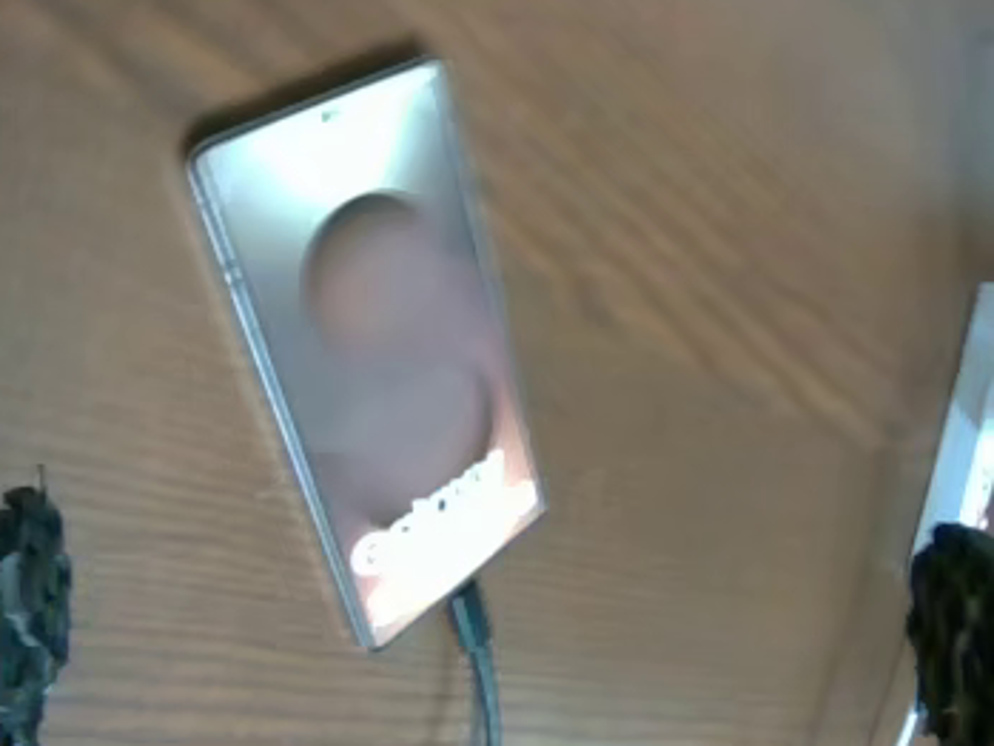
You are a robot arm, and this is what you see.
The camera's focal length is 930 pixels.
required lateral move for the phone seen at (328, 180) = left
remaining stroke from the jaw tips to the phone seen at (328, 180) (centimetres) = 15.1
